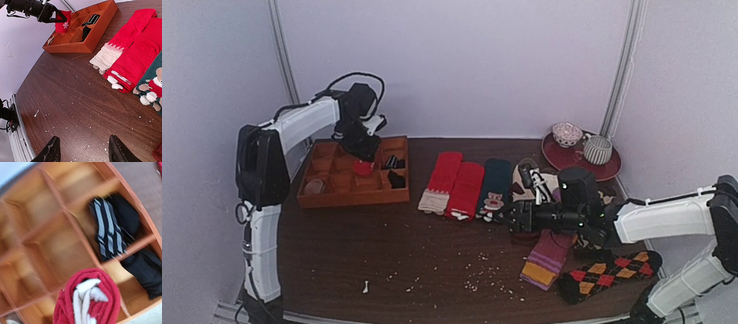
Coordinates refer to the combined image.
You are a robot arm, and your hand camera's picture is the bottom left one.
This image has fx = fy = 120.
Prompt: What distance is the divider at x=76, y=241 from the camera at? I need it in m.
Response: The depth is 0.198 meters.

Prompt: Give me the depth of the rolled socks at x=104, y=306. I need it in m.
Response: The rolled socks at x=104, y=306 sits about 0.060 meters away.

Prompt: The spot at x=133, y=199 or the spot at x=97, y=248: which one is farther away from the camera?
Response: The spot at x=97, y=248, it's more distant.

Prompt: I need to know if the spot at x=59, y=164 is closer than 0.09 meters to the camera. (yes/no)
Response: No

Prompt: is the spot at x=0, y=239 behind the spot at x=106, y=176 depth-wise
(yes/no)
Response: Yes

